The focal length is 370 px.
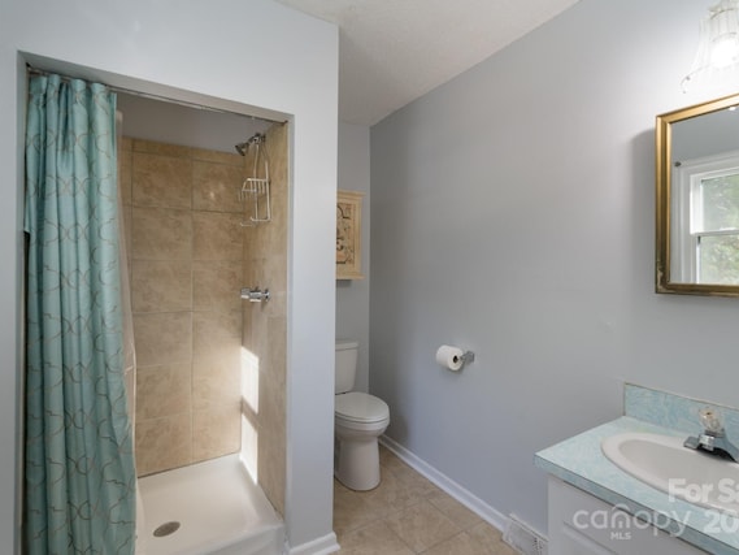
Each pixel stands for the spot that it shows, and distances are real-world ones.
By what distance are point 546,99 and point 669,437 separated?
1.47 meters

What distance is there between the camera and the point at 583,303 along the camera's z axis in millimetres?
1554

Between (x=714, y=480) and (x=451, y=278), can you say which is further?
(x=451, y=278)

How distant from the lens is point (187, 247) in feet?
7.65

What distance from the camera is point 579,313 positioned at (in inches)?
61.7

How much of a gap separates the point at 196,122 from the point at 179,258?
2.77 ft

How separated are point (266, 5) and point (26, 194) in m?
1.16

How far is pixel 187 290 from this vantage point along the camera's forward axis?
234 cm

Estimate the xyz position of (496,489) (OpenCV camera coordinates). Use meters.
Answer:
(0.67, 1.12, 1.92)

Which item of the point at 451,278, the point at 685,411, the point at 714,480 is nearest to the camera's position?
the point at 714,480

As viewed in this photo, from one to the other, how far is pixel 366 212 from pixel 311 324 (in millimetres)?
1519

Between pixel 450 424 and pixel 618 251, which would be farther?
pixel 450 424

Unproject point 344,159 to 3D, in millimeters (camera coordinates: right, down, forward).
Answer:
(-188, -932, 2933)

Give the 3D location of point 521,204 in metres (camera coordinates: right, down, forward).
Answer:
(0.76, -0.36, 1.81)

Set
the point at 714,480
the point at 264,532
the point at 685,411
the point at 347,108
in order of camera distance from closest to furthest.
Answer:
the point at 714,480
the point at 685,411
the point at 264,532
the point at 347,108

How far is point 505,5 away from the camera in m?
1.60

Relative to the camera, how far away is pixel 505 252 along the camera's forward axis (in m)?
1.89

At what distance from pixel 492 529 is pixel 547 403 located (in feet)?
2.50

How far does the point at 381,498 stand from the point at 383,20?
2.53 m

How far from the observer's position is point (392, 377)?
277cm

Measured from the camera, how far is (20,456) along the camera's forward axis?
1.27 metres

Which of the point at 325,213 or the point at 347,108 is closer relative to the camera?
the point at 325,213

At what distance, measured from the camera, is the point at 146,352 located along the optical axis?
2.24 m
